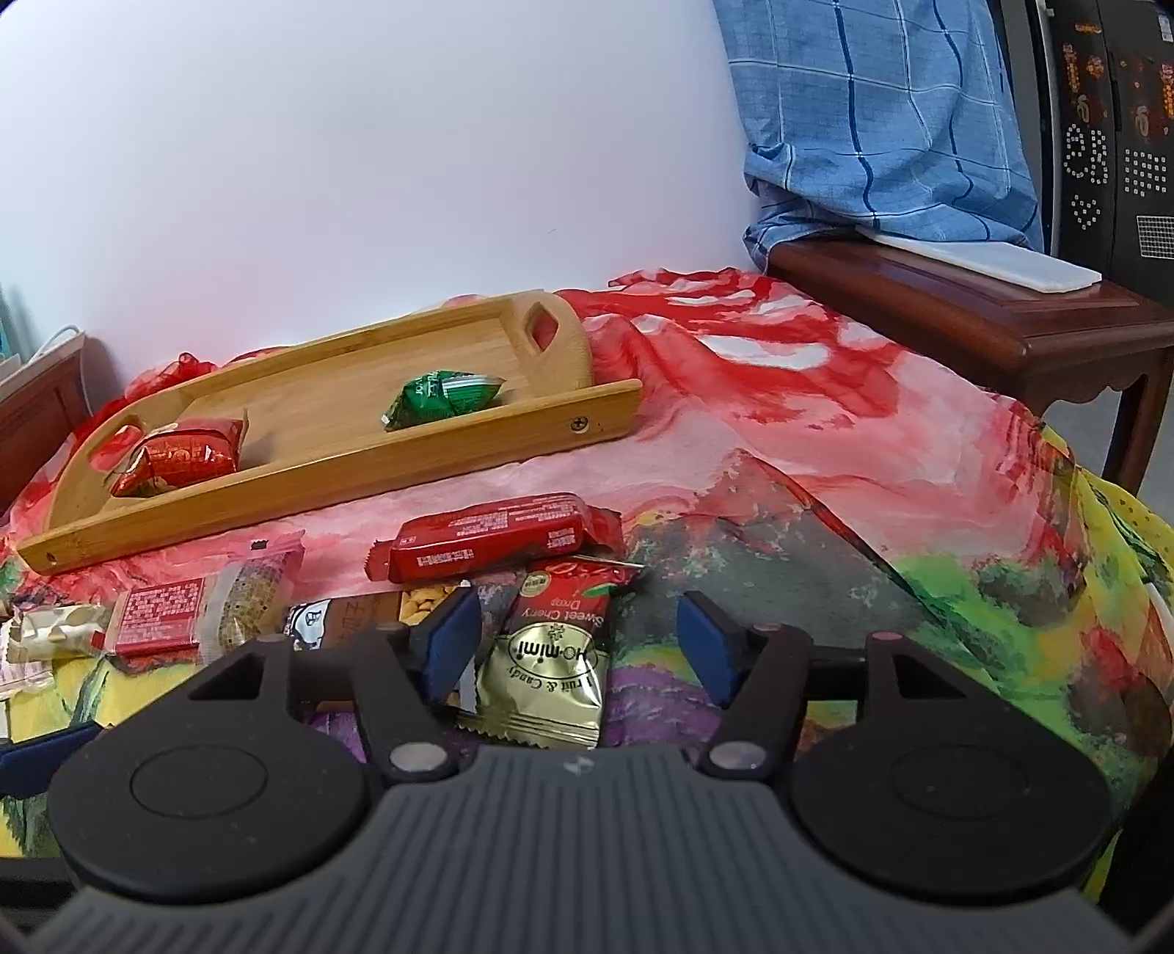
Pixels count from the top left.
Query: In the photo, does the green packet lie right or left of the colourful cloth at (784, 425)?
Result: left
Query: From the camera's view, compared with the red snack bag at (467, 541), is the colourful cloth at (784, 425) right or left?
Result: right
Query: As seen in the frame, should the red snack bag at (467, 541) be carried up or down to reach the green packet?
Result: up
